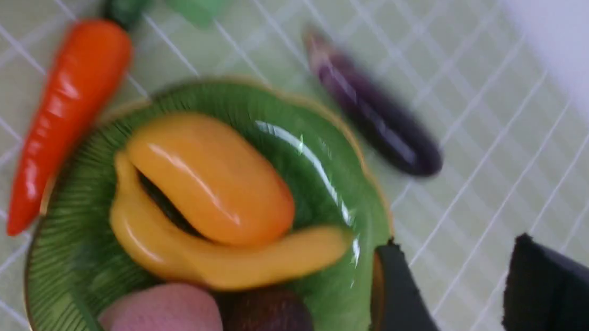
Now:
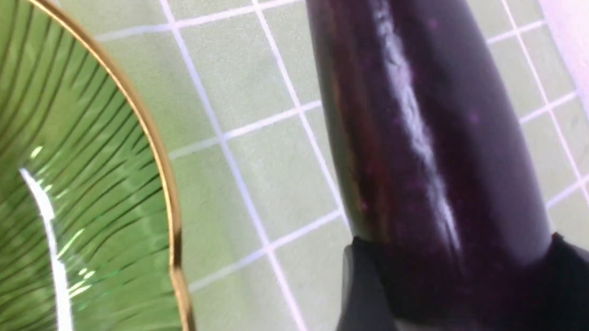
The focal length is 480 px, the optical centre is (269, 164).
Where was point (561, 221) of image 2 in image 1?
[506, 88]
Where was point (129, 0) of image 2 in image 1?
[292, 65]
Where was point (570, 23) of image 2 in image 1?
out of view
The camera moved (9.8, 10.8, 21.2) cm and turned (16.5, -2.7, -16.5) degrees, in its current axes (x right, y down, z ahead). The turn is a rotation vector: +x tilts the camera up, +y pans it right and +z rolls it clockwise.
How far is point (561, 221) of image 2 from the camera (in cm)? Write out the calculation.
Same point in image 1: (506, 88)
Lens distortion: small
With the camera's turn undone = (506, 88) rotated by (-16.5, 2.7, 16.5) degrees = (531, 302)
Disparity in y = 302 - 221 = 81 px
Pixels from centre = 302 - 164 = 138 px
Depth = (focal length × move down - pixels from centre × move ahead) / disparity = (480 × 10.8 - 138 × 21.2) / 81 = (5184 - 2925.6) / 81 = 2258.4 / 81 = 27.9 cm
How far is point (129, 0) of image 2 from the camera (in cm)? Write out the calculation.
Same point in image 1: (292, 65)
Lens distortion: small
With the camera's turn undone = (292, 65) rotated by (-16.5, 2.7, 16.5) degrees = (321, 216)
Disparity in y = 216 - 0 = 216 px
Pixels from centre = 216 - 164 = 52 px
Depth = (focal length × move down - pixels from centre × move ahead) / disparity = (480 × 10.8 - 52 × 21.2) / 216 = (5184 - 1102.4) / 216 = 4081.6 / 216 = 18.9 cm
